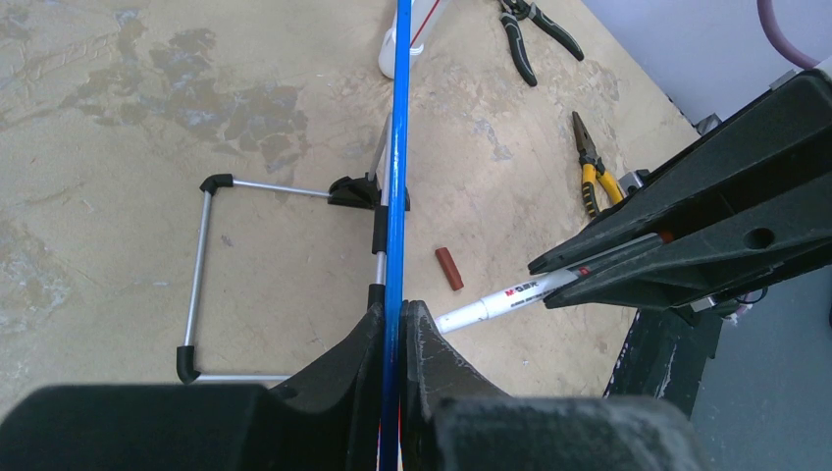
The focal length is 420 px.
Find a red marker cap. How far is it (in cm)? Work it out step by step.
Position in the image: (448, 268)
Edges: (440, 249), (459, 289)
Span in pixels = sqrt((459 - 440)^2 + (289 - 249)^2) = 44 px
Physical span ≈ 4.1 cm
Distance from the camera = focal length * physical span / span in pixels = 420 * 4.1 / 44 = 39.1 cm
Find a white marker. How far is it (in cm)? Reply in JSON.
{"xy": [510, 294], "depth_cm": 17.8}
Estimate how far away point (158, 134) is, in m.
0.327
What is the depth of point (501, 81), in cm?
51.4
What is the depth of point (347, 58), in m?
0.425
